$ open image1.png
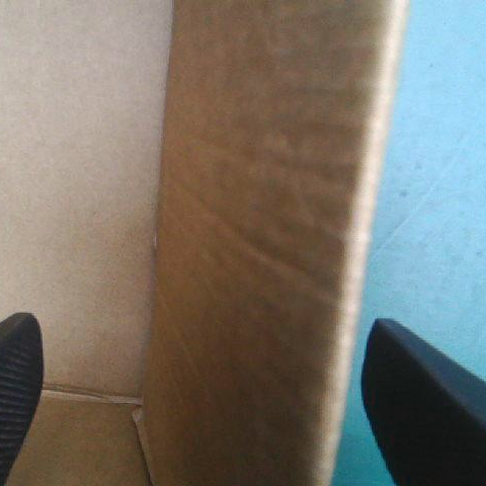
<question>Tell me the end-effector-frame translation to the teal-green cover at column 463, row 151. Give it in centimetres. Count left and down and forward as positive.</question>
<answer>-8.1, -3.8, 5.2</answer>
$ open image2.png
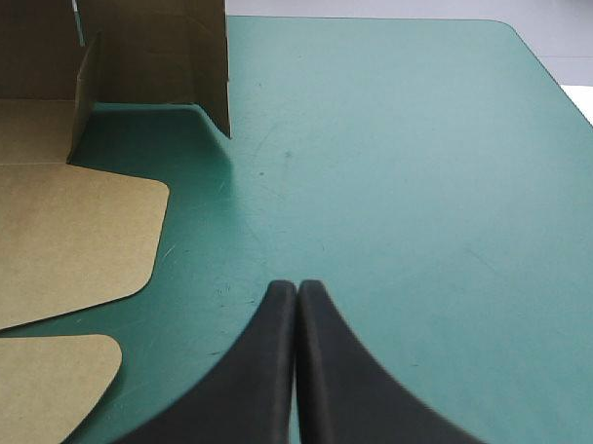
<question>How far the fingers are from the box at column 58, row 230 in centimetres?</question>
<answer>30.0</answer>
